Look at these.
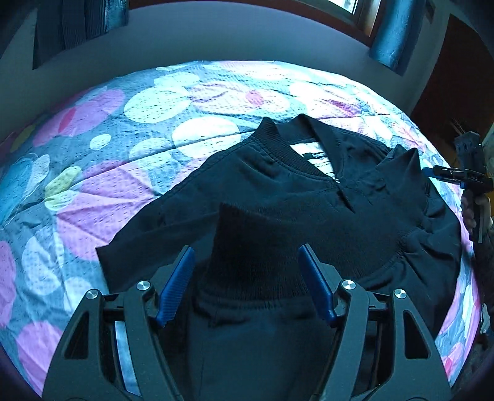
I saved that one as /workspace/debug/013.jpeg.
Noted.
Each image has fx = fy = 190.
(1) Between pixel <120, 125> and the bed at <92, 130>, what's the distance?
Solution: 55 mm
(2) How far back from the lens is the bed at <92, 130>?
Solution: It's about 208 mm away.
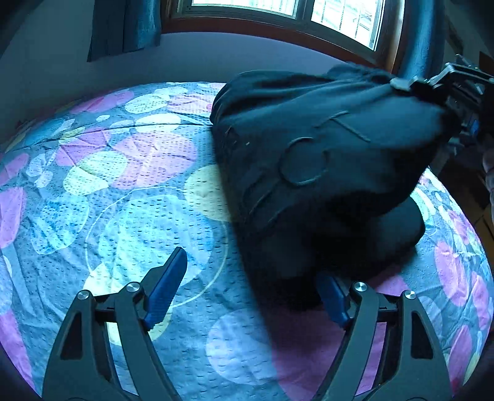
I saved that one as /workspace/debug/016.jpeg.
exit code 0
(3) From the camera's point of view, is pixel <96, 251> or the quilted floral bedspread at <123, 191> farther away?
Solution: The quilted floral bedspread at <123, 191>, by depth.
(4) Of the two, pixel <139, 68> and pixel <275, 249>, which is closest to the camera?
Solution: Pixel <275, 249> is closest.
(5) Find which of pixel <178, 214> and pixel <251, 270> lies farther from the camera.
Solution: The farther one is pixel <178, 214>.
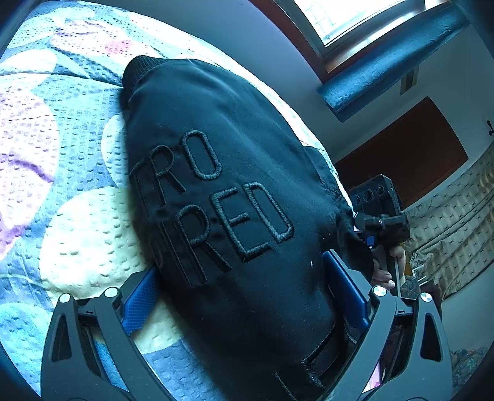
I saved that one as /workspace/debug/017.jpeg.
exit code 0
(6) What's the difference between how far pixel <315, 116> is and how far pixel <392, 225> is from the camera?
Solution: 973 mm more distance.
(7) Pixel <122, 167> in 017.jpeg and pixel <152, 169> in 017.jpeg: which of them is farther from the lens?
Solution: Pixel <122, 167> in 017.jpeg lies farther out.
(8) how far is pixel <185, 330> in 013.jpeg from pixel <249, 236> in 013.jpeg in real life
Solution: The distance is about 80 mm.
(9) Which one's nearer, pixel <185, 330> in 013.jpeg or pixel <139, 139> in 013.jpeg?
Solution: Pixel <185, 330> in 013.jpeg.
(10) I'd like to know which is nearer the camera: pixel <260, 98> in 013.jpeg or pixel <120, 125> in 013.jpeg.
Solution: Pixel <120, 125> in 013.jpeg.
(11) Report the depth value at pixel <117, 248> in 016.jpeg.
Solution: Close to 139 mm.
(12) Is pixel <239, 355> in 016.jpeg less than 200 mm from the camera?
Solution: Yep.
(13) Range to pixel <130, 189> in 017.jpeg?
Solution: Estimated at 107 mm.
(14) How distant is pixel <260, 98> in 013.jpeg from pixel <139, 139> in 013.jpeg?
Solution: roughly 214 mm
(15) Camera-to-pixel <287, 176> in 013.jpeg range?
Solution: Approximately 203 mm.
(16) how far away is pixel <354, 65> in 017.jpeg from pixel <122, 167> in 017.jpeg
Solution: Around 1196 mm, point to point.
